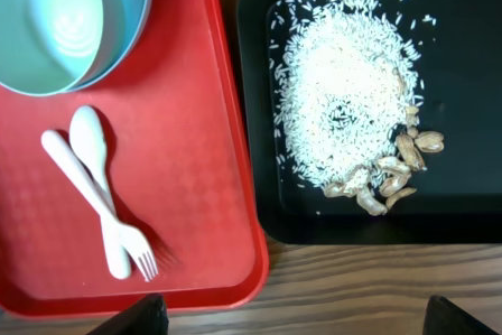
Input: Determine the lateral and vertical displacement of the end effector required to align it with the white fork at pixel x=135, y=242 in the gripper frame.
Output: Left: 14.3 cm, down: 11.4 cm.
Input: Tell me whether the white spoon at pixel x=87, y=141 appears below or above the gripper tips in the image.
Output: Above.
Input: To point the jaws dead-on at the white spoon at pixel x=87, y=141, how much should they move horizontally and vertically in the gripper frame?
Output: Left: 17.8 cm, down: 2.8 cm.
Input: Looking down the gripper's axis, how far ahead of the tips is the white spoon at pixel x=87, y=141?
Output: Approx. 22.0 cm.
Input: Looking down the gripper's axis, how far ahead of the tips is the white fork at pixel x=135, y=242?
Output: Approx. 19.7 cm.
